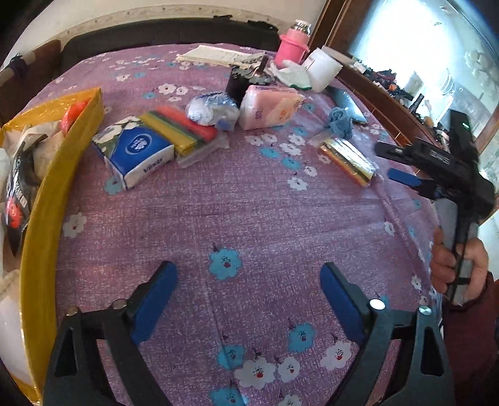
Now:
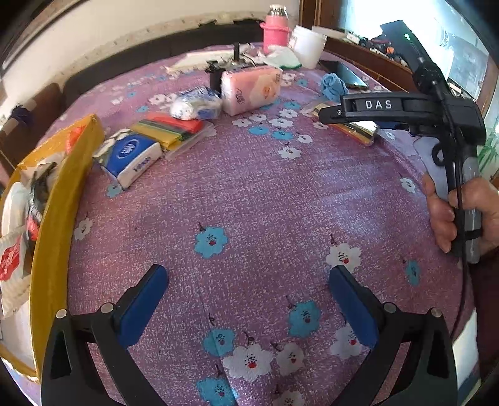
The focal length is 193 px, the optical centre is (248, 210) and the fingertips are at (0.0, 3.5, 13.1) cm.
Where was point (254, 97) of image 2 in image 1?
[271, 116]
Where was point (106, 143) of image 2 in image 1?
[111, 129]
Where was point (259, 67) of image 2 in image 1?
[283, 88]
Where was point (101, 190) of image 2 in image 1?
[97, 182]
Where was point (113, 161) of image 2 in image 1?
[120, 155]
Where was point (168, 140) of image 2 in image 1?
[183, 144]
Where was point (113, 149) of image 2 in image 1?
[120, 138]
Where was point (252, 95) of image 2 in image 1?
[270, 115]
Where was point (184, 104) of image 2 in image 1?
[205, 108]
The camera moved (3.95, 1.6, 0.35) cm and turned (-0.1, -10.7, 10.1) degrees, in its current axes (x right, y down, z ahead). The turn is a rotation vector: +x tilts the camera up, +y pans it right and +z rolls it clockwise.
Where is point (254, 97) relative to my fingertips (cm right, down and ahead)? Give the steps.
Same point in image 1: (271, 116)
Lens distortion: noticeable, but triangulation still works here
Corrected for the turn = (271, 116) rotated by (0.1, 10.7, -10.1) degrees = (291, 107)
Disparity in x = 291 - 254 = 37 px
Pixels from centre = 291 - 248 = 43 px
Depth = (focal length * move right - pixels from centre * move ahead) / disparity = (193 * 3.95 - 43 * 0.35) / 37 = (762.35 - 15.05) / 37 = 747.3 / 37 = 20.2 cm
Right of the camera: about 0.7 cm
Down from the camera: about -13.5 cm
Offset = (right, down, depth) - fingertips = (0.7, -13.5, 20.2) - (0.0, 3.5, 13.1) = (0.7, -17.0, 7.1) cm
If I closed now, would that point be between the fingertips? no
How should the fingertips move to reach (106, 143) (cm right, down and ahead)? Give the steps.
Same point in image 1: (111, 129)
Lens distortion: too large to triangulate
Depth by eye: about 15.5 cm
Right of the camera: about -15.3 cm
Down from the camera: about -7.1 cm
Offset = (right, down, depth) - fingertips = (-15.3, -7.1, 15.5) - (0.0, 3.5, 13.1) = (-15.3, -10.6, 2.4) cm
If I closed now, would that point be between the fingertips? no
